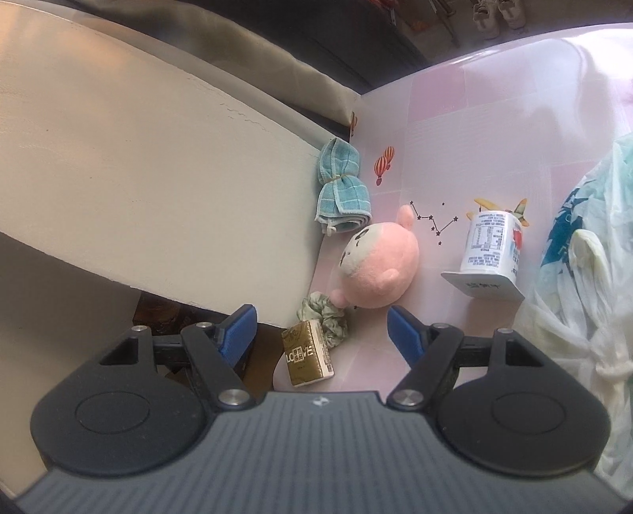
Is the gap between the camera and point (309,84) smaller than 200 millimetres? Yes or no? -> No
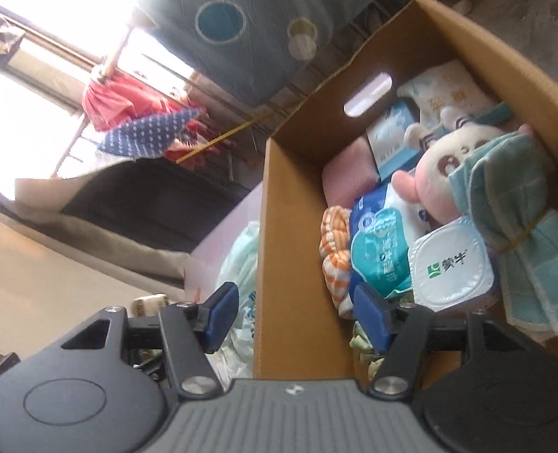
Is the gap between the camera and point (104,331) smaller than 190 millimetres? Yes or no? -> Yes
